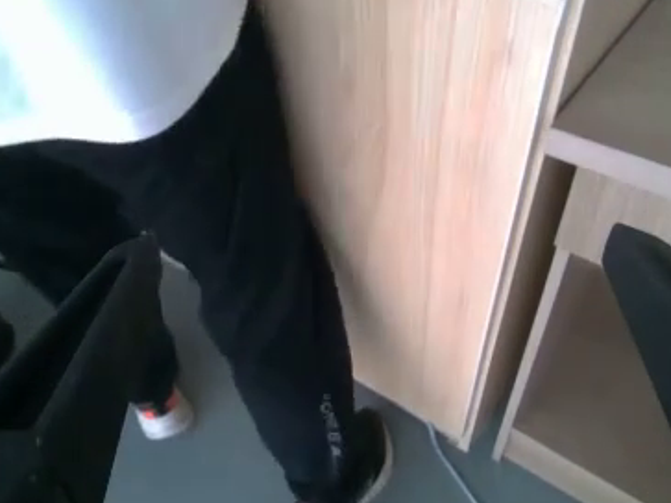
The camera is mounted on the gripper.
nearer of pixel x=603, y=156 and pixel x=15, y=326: pixel x=603, y=156
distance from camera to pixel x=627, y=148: 19.7 inches
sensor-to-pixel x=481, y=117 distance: 21.9 inches
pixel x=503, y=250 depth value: 25.3 inches
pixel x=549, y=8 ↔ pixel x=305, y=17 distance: 9.4 inches
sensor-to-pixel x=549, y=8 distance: 18.2 inches
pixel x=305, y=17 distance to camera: 23.7 inches
